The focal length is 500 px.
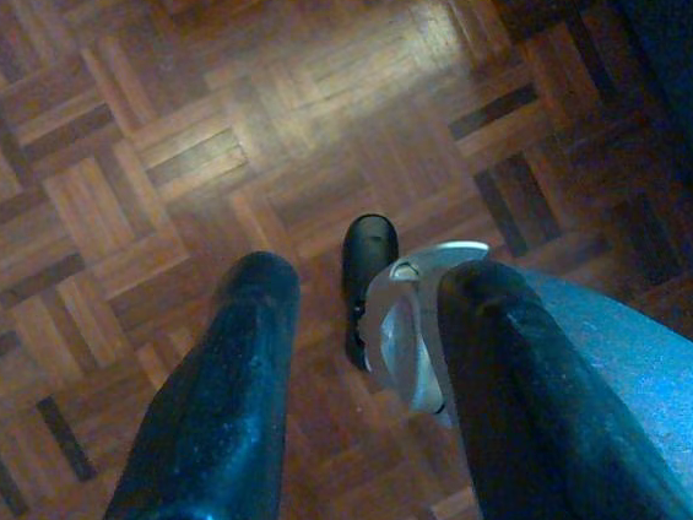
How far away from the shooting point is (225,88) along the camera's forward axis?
634 millimetres

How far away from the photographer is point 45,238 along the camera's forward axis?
25.10 inches

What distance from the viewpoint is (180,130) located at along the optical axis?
63.5cm

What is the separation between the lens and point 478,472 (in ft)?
0.267

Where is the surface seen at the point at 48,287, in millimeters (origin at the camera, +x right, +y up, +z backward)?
(-396, -37, -642)

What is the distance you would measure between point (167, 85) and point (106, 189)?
158 mm

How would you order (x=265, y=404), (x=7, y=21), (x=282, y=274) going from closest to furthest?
1. (x=265, y=404)
2. (x=282, y=274)
3. (x=7, y=21)

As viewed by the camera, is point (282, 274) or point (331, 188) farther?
point (331, 188)

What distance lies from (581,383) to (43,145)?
72.7cm

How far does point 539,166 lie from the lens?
2.172 ft

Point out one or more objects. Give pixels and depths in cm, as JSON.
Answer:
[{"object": "parquet floor", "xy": [123, 183], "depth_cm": 63.7}]

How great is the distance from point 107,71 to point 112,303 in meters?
0.302

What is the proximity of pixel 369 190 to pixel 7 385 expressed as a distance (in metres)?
0.548

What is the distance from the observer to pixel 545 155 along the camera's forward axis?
2.170 feet

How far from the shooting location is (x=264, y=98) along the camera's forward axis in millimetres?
636

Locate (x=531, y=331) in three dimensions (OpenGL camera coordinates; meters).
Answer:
(0.026, -0.010, -0.072)

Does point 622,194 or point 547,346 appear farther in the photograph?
point 622,194

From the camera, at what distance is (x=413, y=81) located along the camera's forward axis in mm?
644
